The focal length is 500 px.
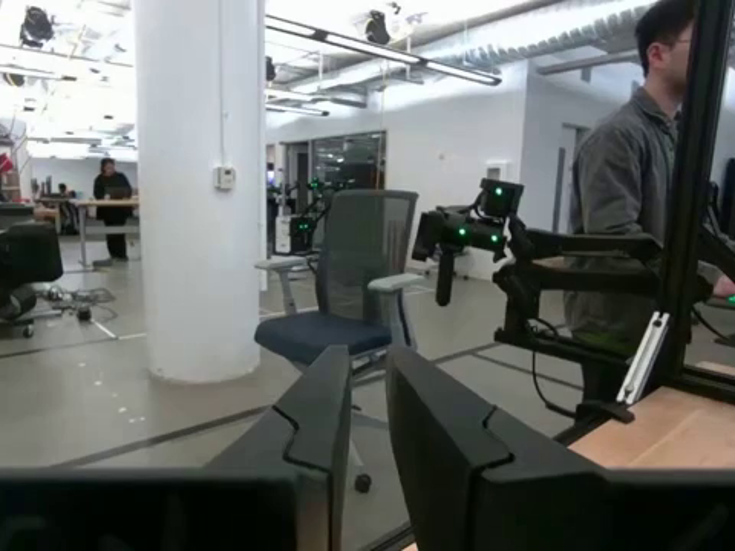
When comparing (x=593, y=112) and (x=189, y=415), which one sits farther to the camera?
(x=593, y=112)

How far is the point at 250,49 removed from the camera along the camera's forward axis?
104.98 inches

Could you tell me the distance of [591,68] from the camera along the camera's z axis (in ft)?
19.39

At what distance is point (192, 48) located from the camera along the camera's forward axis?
2.45 meters

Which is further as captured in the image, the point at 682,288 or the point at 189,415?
the point at 189,415

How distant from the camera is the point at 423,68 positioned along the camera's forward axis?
5.71 m

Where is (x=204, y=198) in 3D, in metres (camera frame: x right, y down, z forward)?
(-0.852, -0.402, 2.547)

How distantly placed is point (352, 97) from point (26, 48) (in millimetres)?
3458

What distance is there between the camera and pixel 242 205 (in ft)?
8.84

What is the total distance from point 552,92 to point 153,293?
509.7 centimetres

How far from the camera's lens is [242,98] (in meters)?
2.64

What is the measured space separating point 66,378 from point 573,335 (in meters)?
2.84

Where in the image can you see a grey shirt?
(630,182)

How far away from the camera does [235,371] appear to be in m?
2.77

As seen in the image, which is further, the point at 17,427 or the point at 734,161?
the point at 734,161

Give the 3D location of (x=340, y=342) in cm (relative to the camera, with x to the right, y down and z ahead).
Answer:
(-10.4, 24.9, 186.9)

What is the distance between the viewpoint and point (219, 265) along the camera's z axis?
8.620 ft

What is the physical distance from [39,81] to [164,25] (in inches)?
142.12
